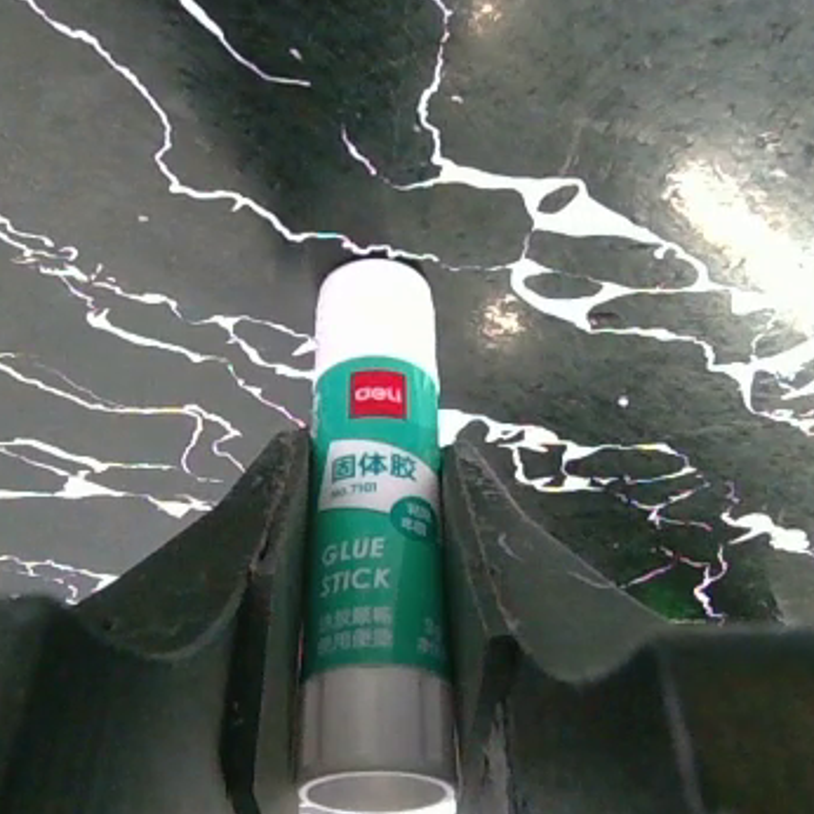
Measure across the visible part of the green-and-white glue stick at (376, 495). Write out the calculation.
True size ≈ 8.3 cm
Edges: (376, 259), (376, 812)
Apparent size = 812 - 259 = 553 px
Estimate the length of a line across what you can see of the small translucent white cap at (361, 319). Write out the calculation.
True size ≈ 1.9 cm
Edges: (316, 319), (434, 319)
Apparent size = 434 - 316 = 118 px
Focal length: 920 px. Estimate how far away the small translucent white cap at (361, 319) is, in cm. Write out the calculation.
Depth = focal length · true size / apparent size = 920 · 1.9 / 118 = 14.8 cm
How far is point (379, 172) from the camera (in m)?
0.141
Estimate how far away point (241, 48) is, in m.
0.124
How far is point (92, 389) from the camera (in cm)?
17.1
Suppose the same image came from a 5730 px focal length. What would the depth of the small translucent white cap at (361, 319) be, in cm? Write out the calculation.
Depth = focal length · true size / apparent size = 5730 · 1.9 / 118 = 92.3 cm
